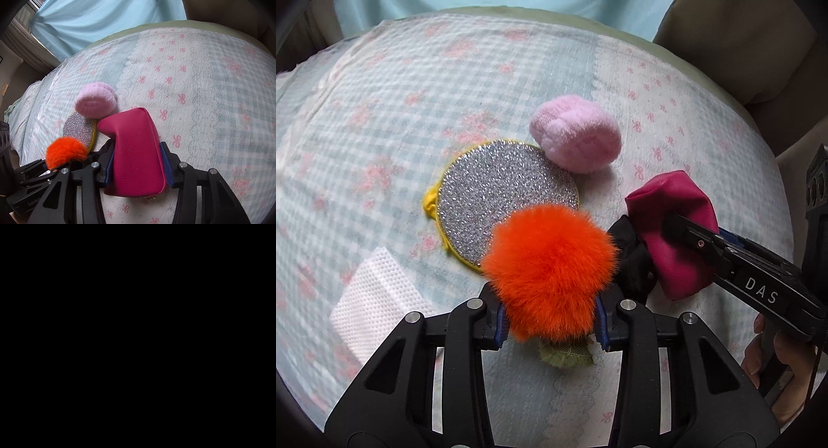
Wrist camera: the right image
**Question:** Between the checked bedspread at (379, 121) and the pouch at (672, 267), which is at greater depth?
**Answer:** the checked bedspread

**Question:** What distance is the pink plush puff at (574, 132) from the camera at?
**Answer:** 5.3 in

**Question:** Please compute the straight-line distance between the checked bedspread at (379, 121) and point (703, 160).
**Answer:** 15.6 in

**Question:** Who is nearer to the camera, the orange fluffy pom-pom at (551, 265) or point (411, 354)?
**Answer:** point (411, 354)

**Question:** Compute the norm of the vector from the pink plush puff at (574, 132) to the pouch at (672, 267).
**Answer:** 4.5 in

**Question:** What's farther from the viewpoint: point (703, 160) or point (415, 234)?
**Answer:** point (703, 160)

